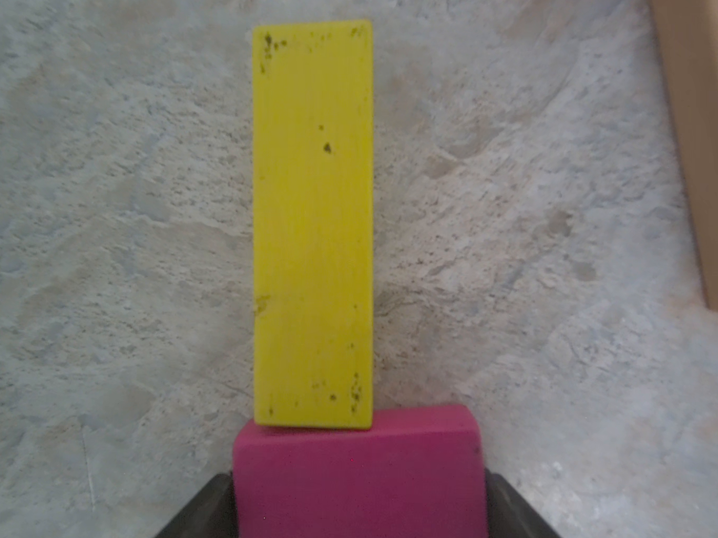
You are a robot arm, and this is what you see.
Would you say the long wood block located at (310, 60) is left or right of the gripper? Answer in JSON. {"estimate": "left"}
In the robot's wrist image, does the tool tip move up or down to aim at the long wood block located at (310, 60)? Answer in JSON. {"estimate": "up"}
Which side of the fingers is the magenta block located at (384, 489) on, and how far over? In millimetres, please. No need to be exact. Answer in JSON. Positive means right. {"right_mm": 6}
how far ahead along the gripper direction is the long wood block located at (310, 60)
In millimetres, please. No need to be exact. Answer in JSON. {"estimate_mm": 29}
